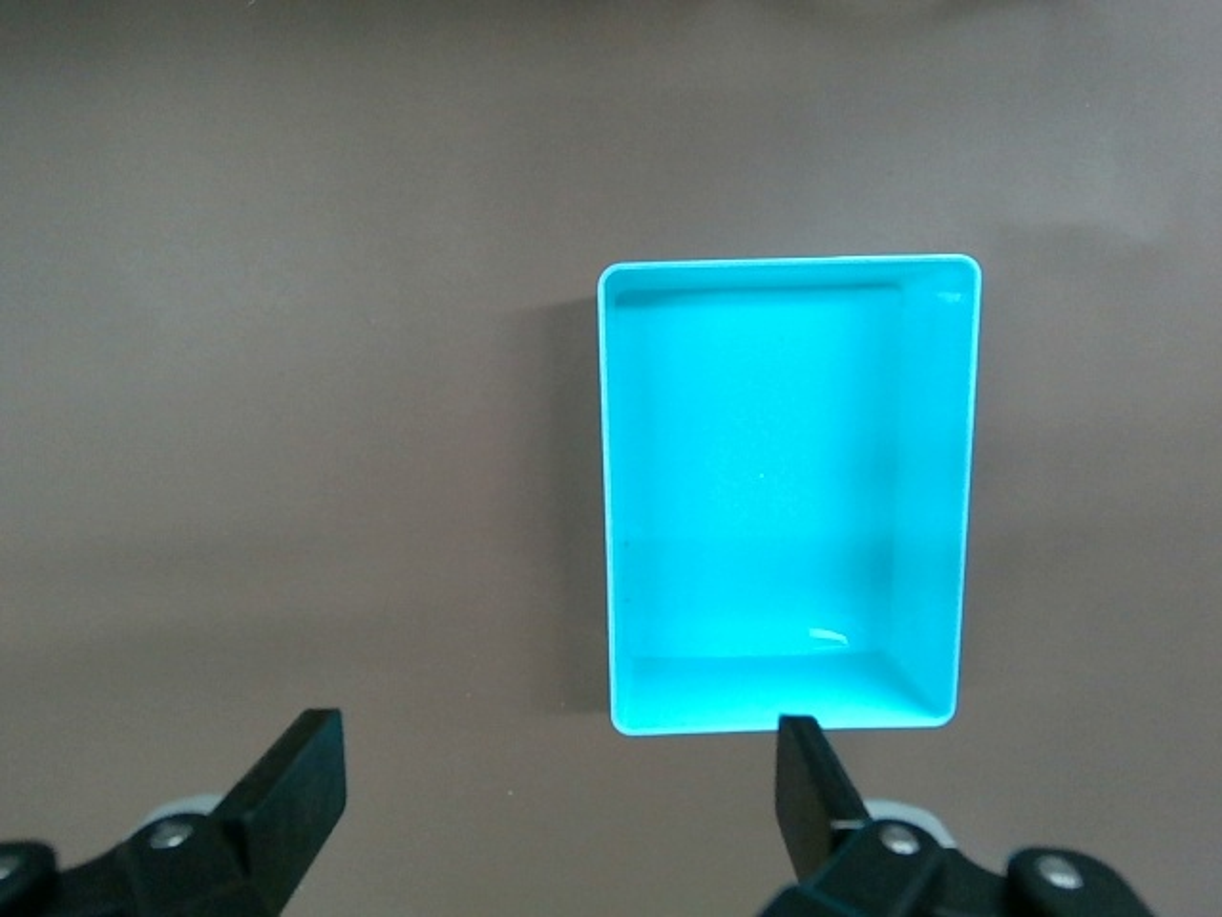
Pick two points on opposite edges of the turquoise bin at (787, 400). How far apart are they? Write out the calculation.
Physical size ~ 26.0 cm
Edges: (605, 499), (968, 490)
Apparent size = sqrt((968 - 605)**2 + (499 - 490)**2) = 363 px
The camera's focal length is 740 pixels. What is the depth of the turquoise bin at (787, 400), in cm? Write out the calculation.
Distance = focal length * physical size / apparent size = 740 * 26.0 / 363 = 53.0 cm
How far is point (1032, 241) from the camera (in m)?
0.552
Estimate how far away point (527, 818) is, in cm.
63.2
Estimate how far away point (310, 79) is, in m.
0.537
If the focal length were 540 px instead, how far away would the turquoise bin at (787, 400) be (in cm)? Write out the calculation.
Distance = focal length * physical size / apparent size = 540 * 26.0 / 363 = 38.7 cm
